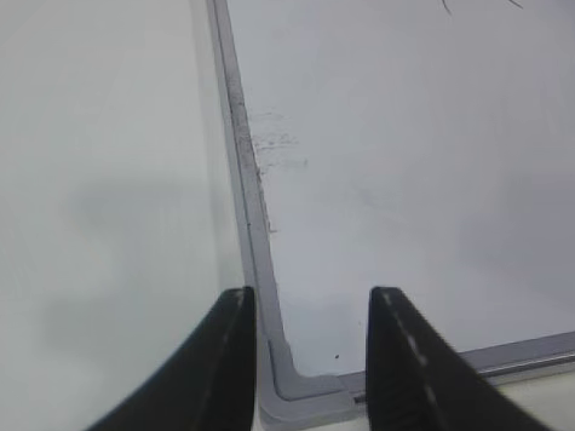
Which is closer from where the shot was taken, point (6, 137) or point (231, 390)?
point (231, 390)

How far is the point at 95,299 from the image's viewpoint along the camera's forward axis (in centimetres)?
35.6

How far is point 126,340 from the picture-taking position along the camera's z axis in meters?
0.34

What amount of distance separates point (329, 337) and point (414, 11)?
0.30 m

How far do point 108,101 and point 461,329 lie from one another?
30.4 centimetres

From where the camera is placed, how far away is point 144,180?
40.7cm

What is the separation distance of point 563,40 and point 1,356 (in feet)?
1.47

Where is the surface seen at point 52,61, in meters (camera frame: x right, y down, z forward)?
(-0.193, -0.127, 0.488)

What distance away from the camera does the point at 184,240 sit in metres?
0.38

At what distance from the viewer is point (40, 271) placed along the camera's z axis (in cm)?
36.9

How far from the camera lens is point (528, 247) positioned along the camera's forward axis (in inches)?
13.89

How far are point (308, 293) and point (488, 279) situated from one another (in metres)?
0.10

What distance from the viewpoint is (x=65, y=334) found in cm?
34.4

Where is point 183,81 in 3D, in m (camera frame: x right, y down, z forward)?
(-0.082, -0.105, 0.465)

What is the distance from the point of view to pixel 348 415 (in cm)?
30.5

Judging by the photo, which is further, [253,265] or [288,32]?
[288,32]

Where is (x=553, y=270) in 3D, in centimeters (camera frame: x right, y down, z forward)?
(15.2, 3.1, 34.3)

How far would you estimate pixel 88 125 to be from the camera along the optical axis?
44.2cm

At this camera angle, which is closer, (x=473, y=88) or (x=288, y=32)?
(x=473, y=88)

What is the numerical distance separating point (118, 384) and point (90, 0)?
14.41 inches

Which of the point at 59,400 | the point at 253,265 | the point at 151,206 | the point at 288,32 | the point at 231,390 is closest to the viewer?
the point at 231,390

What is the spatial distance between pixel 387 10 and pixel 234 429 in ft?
1.52

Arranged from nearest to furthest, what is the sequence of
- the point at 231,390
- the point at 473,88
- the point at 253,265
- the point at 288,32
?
the point at 231,390 → the point at 253,265 → the point at 473,88 → the point at 288,32
